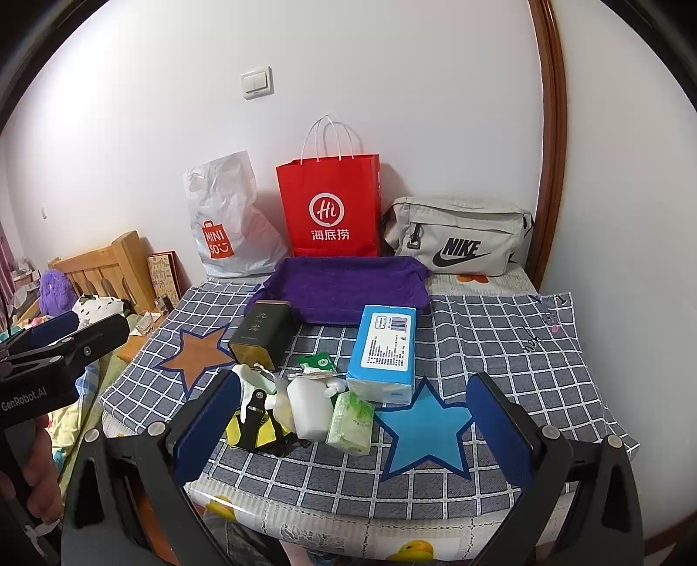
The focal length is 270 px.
Prompt: What distance separates the spot at pixel (490, 366) from the camera, in centimetres?
Response: 39.1

Prompt: Is the spot at pixel (485, 217) nearer to the point the photo was taken from than the spot at pixel (211, 493)? Yes or no?
Response: No

Prompt: quick q: the spot at pixel (283, 508) under 46 centimeters from the cam? Yes or no?
Response: Yes

Prompt: Is it the case that the spot at pixel (270, 293) is closer to the camera than the spot at pixel (123, 322)? Yes or no?
Response: No

Prompt: Quick one: depth of the spot at pixel (443, 514), in centimetres?
Response: 22.0

Prompt: Please compute the straight-line distance between the spot at pixel (211, 493) and the spot at pixel (443, 514). Use centimetres.
Response: 29.4

